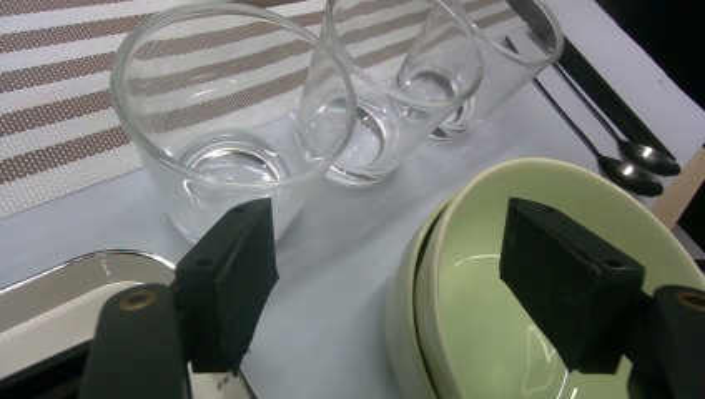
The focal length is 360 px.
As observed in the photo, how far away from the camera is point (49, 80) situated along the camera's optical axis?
0.582 feet

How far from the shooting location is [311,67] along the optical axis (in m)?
0.146

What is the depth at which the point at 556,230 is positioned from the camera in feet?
0.263

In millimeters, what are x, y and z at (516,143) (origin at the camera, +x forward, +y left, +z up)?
(281, -128, 44)

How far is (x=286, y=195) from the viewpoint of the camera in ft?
0.386

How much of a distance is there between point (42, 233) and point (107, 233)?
0.023m

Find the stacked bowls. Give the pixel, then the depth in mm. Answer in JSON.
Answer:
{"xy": [468, 288], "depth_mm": 177}

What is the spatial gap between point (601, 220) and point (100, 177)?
0.229 m

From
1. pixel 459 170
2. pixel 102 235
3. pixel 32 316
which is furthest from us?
pixel 459 170

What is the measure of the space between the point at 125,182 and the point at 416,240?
138 mm

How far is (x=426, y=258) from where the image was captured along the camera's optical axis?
0.123m

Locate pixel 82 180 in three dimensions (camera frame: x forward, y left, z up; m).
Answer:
(0.164, 0.124, 0.009)

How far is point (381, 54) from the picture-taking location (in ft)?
0.878

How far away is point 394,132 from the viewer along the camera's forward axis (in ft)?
0.543

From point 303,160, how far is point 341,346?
0.321ft

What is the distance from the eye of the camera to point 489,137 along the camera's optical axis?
274 mm

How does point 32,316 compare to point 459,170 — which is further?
point 459,170

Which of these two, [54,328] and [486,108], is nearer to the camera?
[54,328]
